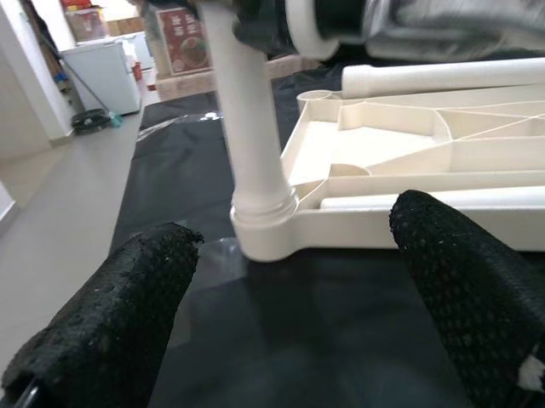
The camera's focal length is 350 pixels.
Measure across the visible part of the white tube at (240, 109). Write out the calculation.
True size: about 3.2 cm
Opposite edges: (223, 112), (272, 104)
Apparent size = sqrt((272 - 223)^2 + (112 - 104)^2) = 50 px
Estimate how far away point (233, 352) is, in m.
0.219
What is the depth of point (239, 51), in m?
0.200
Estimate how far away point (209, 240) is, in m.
0.321
